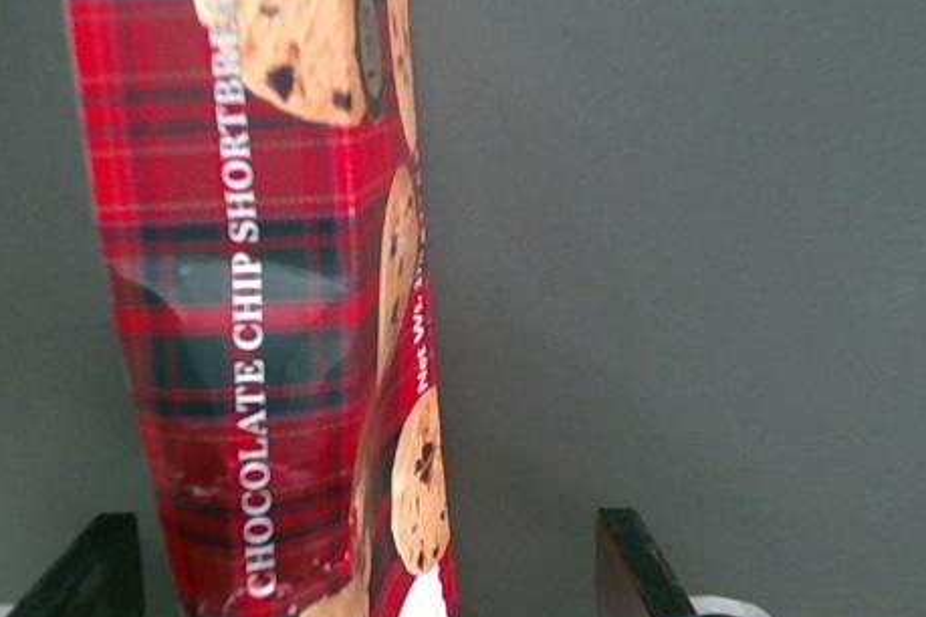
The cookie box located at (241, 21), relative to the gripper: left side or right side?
left
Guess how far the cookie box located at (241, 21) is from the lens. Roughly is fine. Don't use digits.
one hundred five millimetres
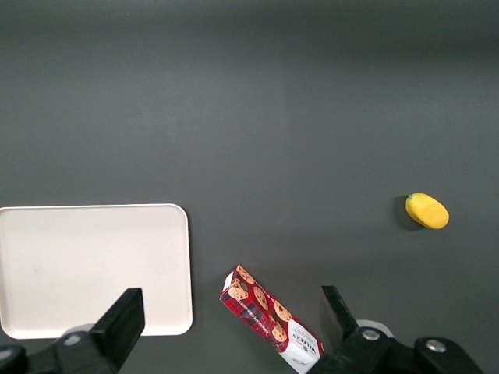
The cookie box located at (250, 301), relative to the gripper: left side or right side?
right
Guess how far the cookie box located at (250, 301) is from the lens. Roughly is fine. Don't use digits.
five hundred sixteen millimetres
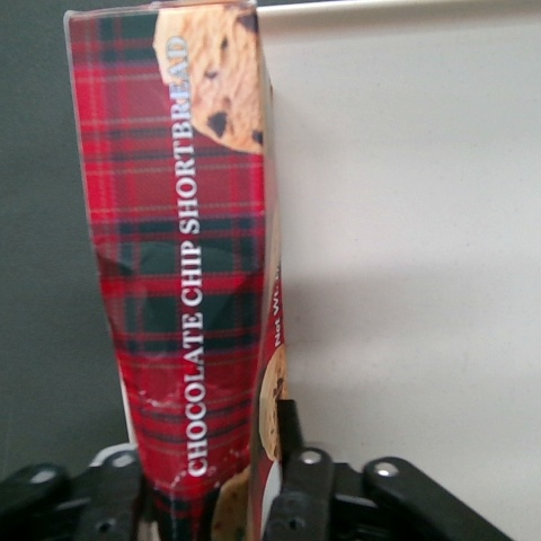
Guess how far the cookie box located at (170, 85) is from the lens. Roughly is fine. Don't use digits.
eighty-three millimetres
